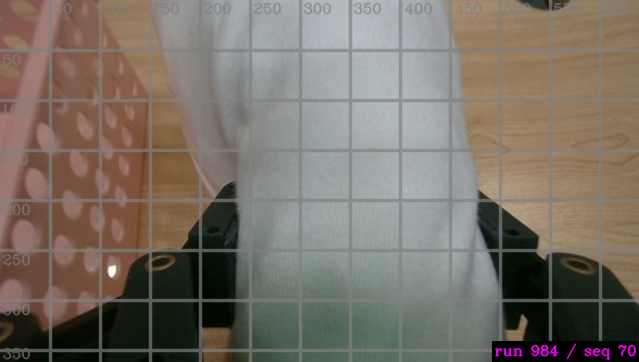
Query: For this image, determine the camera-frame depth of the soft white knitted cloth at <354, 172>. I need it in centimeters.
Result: 6.3 cm
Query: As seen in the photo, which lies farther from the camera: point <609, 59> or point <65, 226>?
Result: Point <609, 59>
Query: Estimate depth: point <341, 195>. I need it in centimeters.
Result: 6.2 cm
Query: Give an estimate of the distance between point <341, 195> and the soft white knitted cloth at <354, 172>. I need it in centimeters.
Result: 0.5 cm
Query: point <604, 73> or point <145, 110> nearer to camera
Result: Point <145, 110>
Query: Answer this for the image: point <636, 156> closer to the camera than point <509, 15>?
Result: Yep
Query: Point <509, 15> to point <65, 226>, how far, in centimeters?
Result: 28.9 cm
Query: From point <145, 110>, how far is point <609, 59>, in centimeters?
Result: 30.0 cm
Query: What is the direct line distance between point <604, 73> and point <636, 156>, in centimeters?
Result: 6.3 cm
